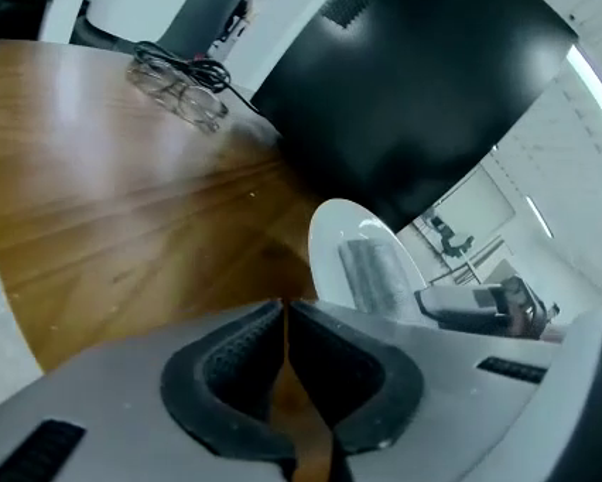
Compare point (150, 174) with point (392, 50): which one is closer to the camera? Point (150, 174), it seems.
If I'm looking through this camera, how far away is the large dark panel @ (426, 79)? About 0.26 meters.
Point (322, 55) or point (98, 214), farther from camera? I'd go with point (322, 55).
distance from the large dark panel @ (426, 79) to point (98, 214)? My estimate is 0.47 meters.
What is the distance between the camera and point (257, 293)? 0.22 meters from the camera.
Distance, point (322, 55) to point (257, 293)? Looks like 0.42 meters.
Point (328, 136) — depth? Depth: 0.37 meters.
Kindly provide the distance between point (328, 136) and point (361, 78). Approximately 0.12 meters.
